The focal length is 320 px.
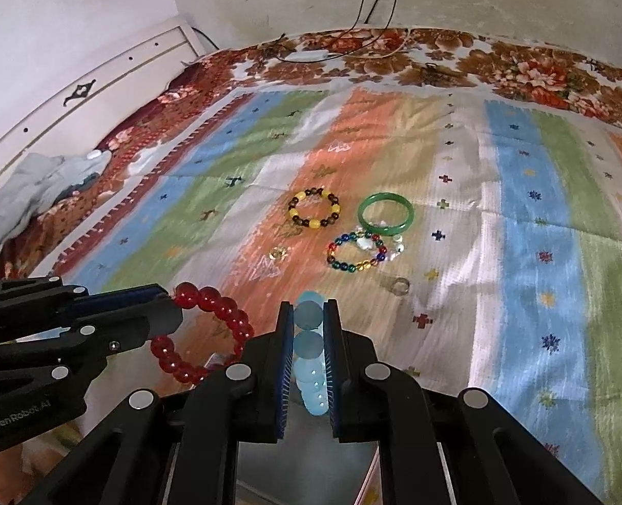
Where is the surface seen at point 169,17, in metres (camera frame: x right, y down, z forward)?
(-0.620, -1.011, 0.983)

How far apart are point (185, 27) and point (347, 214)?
1.27 m

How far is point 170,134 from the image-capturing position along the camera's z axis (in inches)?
28.72

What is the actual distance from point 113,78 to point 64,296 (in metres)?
1.12

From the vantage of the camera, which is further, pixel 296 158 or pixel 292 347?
pixel 296 158

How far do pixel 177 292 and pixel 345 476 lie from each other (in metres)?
0.19

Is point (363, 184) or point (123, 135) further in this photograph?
point (123, 135)

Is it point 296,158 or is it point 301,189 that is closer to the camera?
point 301,189

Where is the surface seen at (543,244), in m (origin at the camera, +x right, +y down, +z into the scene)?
(0.290, -0.007, 0.314)

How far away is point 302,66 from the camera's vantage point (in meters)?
0.87

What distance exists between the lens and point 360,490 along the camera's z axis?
192mm

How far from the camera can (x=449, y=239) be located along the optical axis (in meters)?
0.35

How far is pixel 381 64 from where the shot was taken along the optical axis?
2.542 feet

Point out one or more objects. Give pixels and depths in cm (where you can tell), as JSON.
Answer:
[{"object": "pale blue bead bracelet", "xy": [308, 363]}, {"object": "grey metal tray", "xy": [314, 481], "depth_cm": 20.5}]

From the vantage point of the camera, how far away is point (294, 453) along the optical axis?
225 millimetres

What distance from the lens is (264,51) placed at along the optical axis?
986 mm

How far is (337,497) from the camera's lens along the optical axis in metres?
0.19

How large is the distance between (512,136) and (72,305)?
2.158 ft
